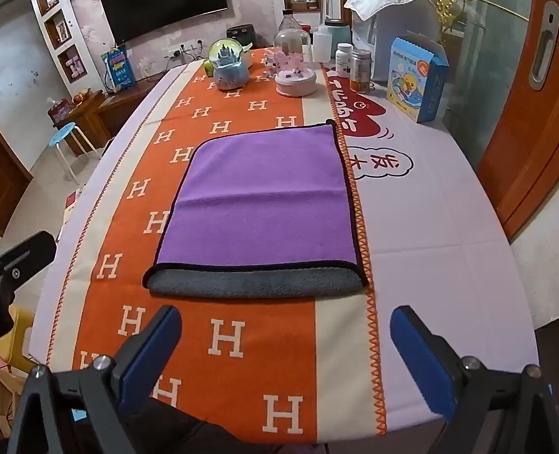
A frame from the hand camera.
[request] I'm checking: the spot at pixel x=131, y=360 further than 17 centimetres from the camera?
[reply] No
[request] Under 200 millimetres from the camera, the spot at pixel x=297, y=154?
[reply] No
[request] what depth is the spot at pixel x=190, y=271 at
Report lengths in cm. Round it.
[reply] 33
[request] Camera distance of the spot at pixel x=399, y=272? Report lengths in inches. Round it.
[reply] 12
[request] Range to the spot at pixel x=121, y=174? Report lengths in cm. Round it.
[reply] 52
